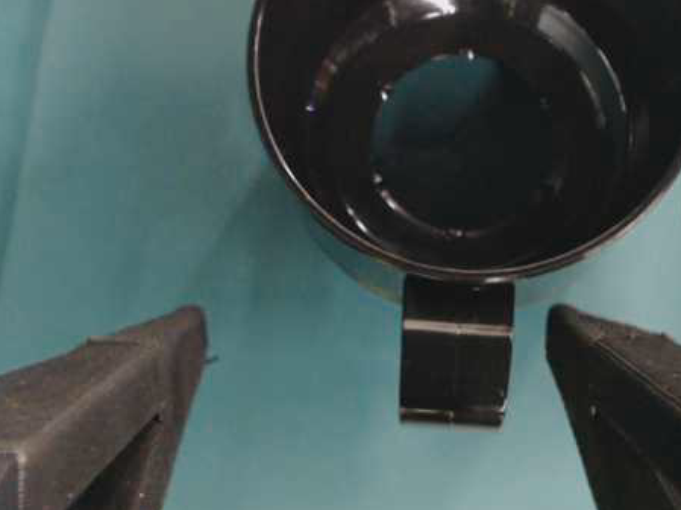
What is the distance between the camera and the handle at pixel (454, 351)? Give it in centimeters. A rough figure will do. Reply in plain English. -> The distance between the lens and the handle at pixel (454, 351) is 15cm.
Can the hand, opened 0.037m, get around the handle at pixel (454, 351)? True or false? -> True.
